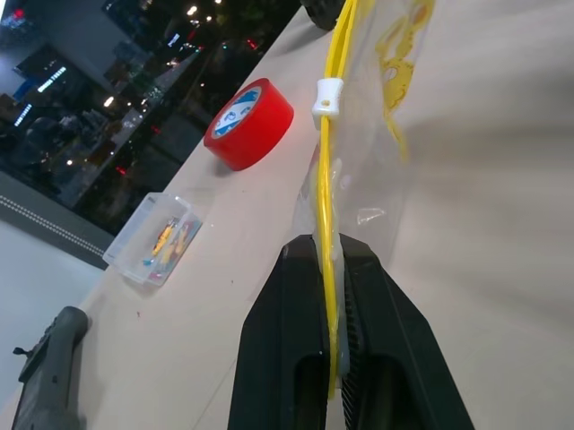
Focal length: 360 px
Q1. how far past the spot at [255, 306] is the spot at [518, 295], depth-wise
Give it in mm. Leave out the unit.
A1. 79

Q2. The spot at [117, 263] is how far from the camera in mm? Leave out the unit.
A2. 449

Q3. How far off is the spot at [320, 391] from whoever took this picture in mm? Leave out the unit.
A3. 61

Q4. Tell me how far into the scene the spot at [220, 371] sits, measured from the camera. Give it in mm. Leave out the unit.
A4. 237

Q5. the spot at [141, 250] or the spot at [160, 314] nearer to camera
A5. spot at [160, 314]

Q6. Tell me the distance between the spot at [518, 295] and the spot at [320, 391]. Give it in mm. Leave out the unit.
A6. 124

